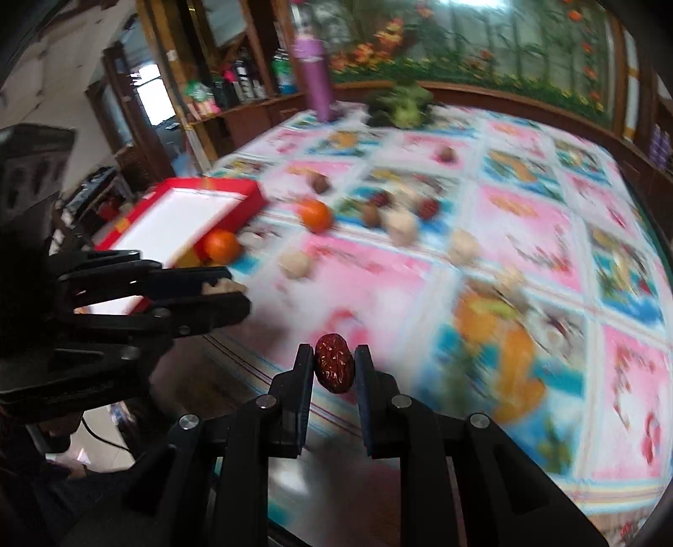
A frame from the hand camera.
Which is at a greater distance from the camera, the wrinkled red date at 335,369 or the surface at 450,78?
surface at 450,78

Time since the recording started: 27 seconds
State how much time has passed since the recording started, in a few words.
27 seconds

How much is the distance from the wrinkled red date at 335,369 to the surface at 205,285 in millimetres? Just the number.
88

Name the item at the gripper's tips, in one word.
Date

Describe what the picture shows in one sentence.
A black two-fingered gripper holds a wrinkled red date over a table with a colourful patterned cover, where orange fruits, a green vegetable, a purple bottle, a red-edged box and other small items are laid out, with a second black gripper at the left.

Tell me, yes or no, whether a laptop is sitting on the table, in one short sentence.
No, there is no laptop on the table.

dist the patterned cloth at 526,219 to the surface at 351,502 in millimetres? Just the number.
284

